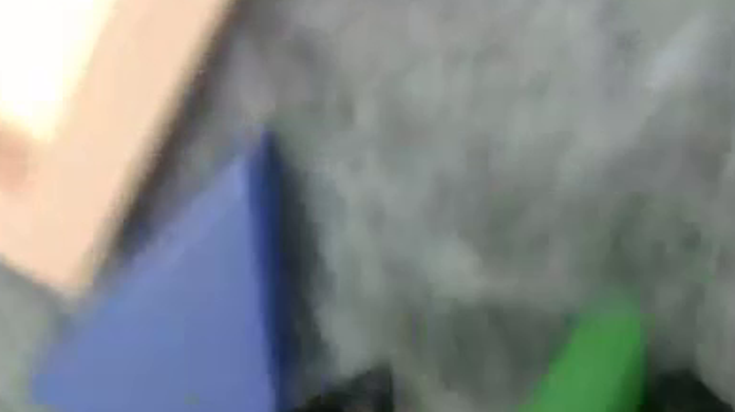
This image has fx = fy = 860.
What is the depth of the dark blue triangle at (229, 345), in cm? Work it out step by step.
Physical size ≈ 2.6 cm
Endpoints: (139, 254), (282, 398)
Apparent size = √((282 − 139)² + (398 − 254)²) = 203 px
Distance from the camera = focal length × physical size / apparent size = 860 × 2.6 / 203 = 11.0 cm
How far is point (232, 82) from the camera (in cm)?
9.9
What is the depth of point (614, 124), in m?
0.10
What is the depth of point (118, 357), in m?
0.11
